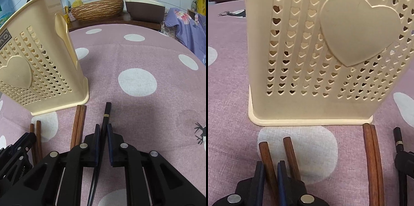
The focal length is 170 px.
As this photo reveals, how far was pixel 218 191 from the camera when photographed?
97mm

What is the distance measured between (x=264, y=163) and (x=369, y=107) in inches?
4.30

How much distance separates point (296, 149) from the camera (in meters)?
0.138

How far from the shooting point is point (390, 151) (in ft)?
0.538

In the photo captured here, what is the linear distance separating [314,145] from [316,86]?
51 millimetres

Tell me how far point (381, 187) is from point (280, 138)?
0.331ft

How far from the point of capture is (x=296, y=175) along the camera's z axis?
0.394ft

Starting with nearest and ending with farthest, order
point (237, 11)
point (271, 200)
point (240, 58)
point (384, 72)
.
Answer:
point (271, 200) → point (384, 72) → point (240, 58) → point (237, 11)

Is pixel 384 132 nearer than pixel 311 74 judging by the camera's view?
No

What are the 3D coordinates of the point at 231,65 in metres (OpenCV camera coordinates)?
(-0.096, -0.048, 0.192)

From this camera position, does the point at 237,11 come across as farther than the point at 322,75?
Yes

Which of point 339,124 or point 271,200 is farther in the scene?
point 339,124

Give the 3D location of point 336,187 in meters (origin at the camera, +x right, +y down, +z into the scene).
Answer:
(0.023, 0.066, 0.124)

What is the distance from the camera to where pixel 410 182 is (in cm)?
14.5

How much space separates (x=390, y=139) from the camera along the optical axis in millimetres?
175

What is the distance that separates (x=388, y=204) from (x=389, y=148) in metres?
0.062

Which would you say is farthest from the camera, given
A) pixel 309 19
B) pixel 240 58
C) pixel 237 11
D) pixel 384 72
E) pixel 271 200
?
pixel 237 11

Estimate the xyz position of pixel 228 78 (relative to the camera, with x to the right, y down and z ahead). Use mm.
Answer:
(-92, -29, 176)

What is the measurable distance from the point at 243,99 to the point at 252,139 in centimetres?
4.7

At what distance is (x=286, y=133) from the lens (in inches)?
5.74

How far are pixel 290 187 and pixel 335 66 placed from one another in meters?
0.080

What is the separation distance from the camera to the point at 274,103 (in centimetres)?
13.2

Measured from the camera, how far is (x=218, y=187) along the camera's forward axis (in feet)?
0.325
